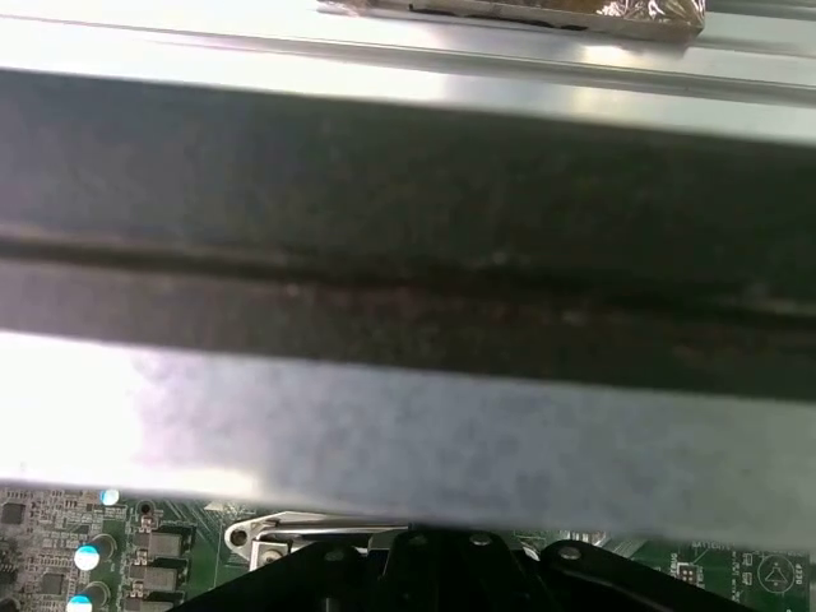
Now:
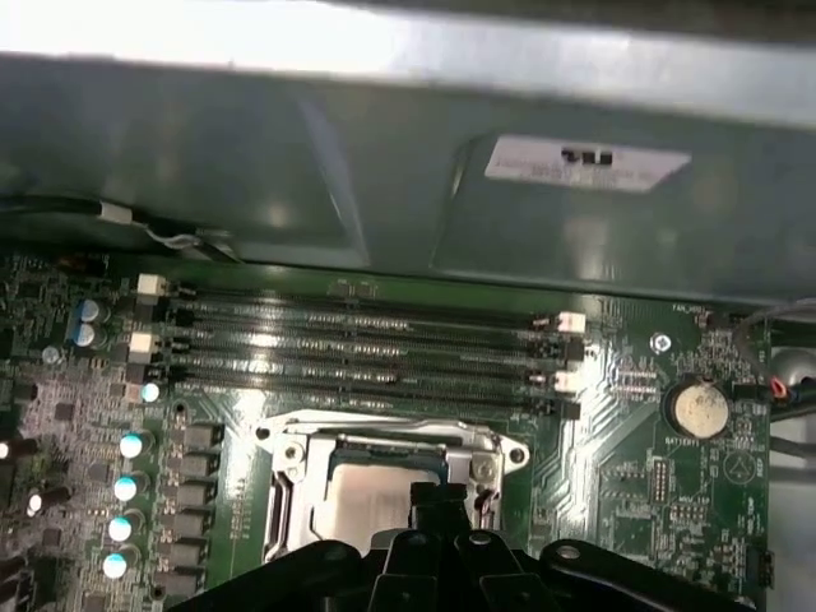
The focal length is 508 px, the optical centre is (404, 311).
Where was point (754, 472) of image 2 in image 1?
[792, 579]
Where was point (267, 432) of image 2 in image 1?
[243, 536]
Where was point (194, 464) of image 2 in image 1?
[159, 577]
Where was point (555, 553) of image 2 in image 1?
on the gripper
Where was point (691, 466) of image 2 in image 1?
[722, 572]
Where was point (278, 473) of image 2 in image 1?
hidden
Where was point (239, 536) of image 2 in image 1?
out of view
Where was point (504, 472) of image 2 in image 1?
hidden
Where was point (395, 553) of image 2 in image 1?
on the gripper
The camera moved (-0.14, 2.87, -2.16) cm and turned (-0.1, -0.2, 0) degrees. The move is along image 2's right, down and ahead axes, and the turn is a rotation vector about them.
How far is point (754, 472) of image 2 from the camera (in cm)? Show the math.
Same point in image 1: (792, 579)
Lens distortion: small
Corrected for the turn = (792, 579) rotated by (0.1, 0.2, 0) degrees = (794, 579)
Shift in y = 579 - 472 = 107 px
Pixels from centre = 579 - 311 = 268 px
Depth = (focal length * move down - pixels from centre * move ahead) / shift = (508 * 2.87 - 268 * (-2.16)) / 107 = (1457.96 - (-578.88)) / 107 = 2036.84 / 107 = 19.0 cm
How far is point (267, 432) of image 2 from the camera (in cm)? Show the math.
Same point in image 1: (243, 536)
Lens distortion: small
Corrected for the turn = (243, 536) rotated by (0.1, 0.2, 0) degrees = (245, 535)
Shift in y = 535 - 432 = 103 px
Pixels from centre = 535 - 311 = 224 px
Depth = (focal length * move down - pixels from centre * move ahead) / shift = (508 * 2.87 - 224 * (-2.16)) / 103 = (1457.96 - (-483.84)) / 103 = 1941.8 / 103 = 18.9 cm
